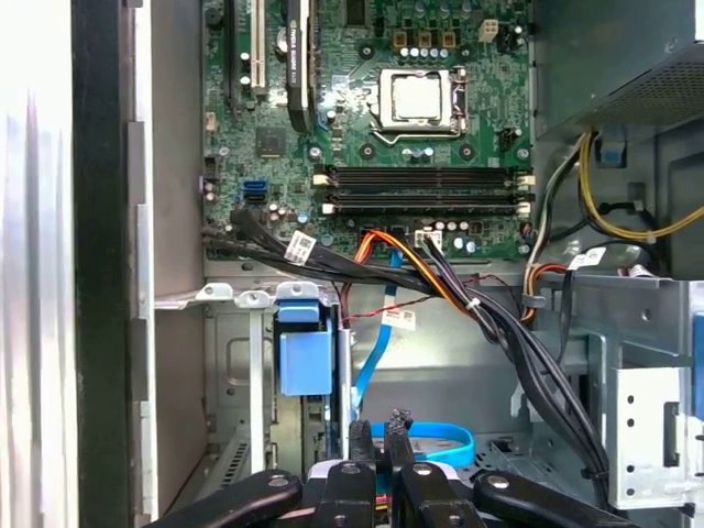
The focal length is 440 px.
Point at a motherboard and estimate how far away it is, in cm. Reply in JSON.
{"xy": [360, 116], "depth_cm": 32.1}
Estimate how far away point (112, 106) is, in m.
0.160
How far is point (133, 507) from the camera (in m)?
0.166
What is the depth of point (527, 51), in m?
0.329
